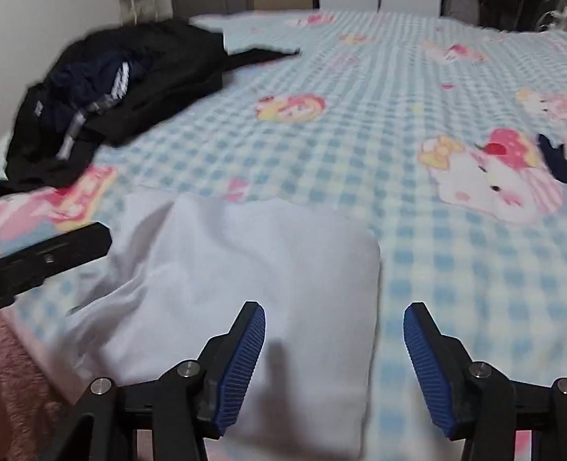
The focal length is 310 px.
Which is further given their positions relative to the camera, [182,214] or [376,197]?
[376,197]

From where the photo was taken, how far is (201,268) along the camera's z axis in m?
0.176

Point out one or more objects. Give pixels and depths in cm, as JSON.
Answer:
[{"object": "blue-checked cartoon blanket", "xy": [435, 101], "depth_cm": 41.4}]

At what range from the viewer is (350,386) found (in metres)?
0.138

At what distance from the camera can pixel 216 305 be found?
15.9 centimetres

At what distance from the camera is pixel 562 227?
0.190 metres

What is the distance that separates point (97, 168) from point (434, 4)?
1991mm

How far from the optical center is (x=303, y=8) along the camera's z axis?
68.74 inches

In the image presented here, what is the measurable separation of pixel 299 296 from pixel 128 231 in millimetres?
132

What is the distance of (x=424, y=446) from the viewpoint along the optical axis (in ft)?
0.401

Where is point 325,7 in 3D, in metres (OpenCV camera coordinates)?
(0.216, -1.445, 1.648)

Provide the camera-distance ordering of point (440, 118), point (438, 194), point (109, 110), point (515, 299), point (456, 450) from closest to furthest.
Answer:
point (456, 450) → point (515, 299) → point (438, 194) → point (440, 118) → point (109, 110)

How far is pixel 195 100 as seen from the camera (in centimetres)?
51.5

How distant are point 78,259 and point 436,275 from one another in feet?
0.709

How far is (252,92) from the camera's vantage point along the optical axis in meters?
0.513

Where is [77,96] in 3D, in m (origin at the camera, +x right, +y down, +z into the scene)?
(-0.392, -0.241, 0.450)

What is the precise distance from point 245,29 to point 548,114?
40.22 inches
